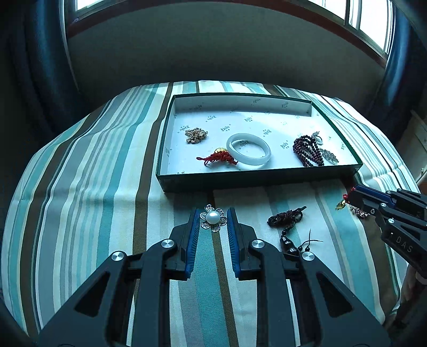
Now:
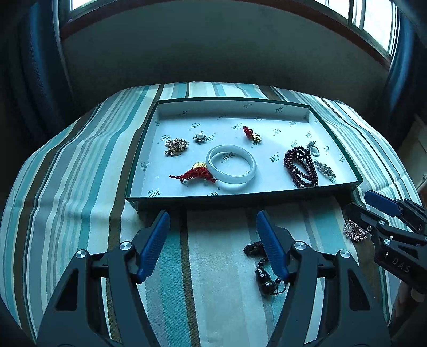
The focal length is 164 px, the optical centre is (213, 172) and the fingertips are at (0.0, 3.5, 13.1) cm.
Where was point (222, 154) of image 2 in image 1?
[239, 142]
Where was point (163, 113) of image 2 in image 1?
[179, 107]
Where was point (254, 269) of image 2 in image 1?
[278, 237]
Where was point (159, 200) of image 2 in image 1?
[189, 179]
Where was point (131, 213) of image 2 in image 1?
[158, 194]
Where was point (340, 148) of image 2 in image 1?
[341, 137]
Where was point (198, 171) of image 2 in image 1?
[221, 154]
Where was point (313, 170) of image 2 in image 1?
[319, 155]
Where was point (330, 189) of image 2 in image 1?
[335, 171]
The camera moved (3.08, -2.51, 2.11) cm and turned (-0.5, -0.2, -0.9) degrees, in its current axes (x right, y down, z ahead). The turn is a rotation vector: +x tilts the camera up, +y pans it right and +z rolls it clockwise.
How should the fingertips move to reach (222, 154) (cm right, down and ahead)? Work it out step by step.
In image 1: (239, 142)
Lens distortion: small
With the camera's turn undone = (239, 142) rotated by (0.5, 0.2, 0.9) degrees = (240, 141)
Parallax in x = 240 - 222 = 18 px
Pixels from centre = 240 - 213 = 27 px
Depth = (focal length · move right - pixels from centre · move ahead) / parallax = (164 · 3.08 - 27 · 2.11) / 18 = (505.12 - 56.97) / 18 = 448.15 / 18 = 24.9 cm
Right of the camera = (x - centre x) · depth / focal length = (222 - 213) · 24.9 / 164 = 1.4 cm
Down from the camera = (y - centre y) · depth / focal length = (154 - 172) · 24.9 / 164 = -2.7 cm
Offset = (right, down, depth) - fingertips = (1.4, -2.7, 24.9) - (0.0, 3.5, 13.1) = (1.4, -6.2, 11.8) cm
Would the fingertips close on that exact spot? no
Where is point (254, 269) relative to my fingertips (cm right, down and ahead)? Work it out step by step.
In image 1: (278, 237)
Lens distortion: too large to triangulate
Depth ≈ 14.6 cm
Right of the camera ≈ 4.2 cm
Down from the camera ≈ 10.0 cm
Offset = (right, down, depth) - fingertips = (4.2, 10.0, 14.6) - (0.0, 3.5, 13.1) = (4.2, 6.5, 1.5) cm
Would the fingertips close on that exact spot? no
